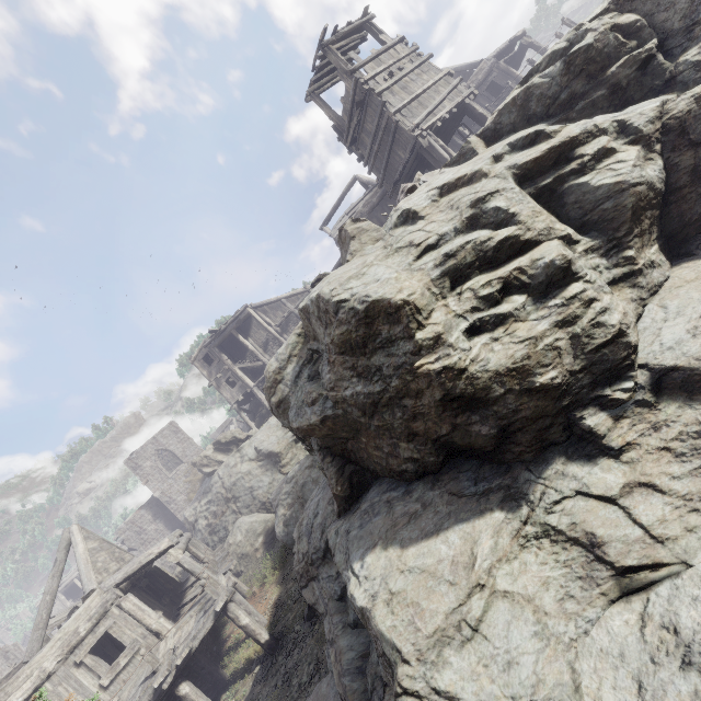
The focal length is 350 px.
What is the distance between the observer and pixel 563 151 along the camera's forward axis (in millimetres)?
5109

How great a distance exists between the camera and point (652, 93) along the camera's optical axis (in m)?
5.55

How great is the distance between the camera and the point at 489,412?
4566 mm

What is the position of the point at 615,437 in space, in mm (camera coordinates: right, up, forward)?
(3199, -1053, 4238)

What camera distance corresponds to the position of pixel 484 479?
5.02 metres

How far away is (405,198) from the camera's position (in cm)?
648

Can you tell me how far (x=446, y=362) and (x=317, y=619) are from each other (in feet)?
35.6

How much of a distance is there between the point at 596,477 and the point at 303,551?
7.24 m

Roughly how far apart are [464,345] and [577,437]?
6.18ft

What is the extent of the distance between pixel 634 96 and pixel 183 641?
18.0 metres

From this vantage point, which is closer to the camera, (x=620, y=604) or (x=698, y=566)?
(x=698, y=566)

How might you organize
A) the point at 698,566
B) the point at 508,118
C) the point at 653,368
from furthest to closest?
1. the point at 508,118
2. the point at 653,368
3. the point at 698,566

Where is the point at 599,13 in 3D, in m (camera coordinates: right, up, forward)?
(4.23, 5.72, 5.95)

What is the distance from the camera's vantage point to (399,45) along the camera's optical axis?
14.8 meters

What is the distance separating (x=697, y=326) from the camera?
14.0 ft

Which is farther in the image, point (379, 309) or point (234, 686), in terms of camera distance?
point (234, 686)

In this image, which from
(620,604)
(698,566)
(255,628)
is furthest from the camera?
(255,628)

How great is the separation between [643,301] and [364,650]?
7.59 meters

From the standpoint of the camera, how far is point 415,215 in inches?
229

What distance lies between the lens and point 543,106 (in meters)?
6.25

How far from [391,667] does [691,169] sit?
791 centimetres

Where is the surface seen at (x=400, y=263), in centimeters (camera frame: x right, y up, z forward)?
(77, 134, 539)
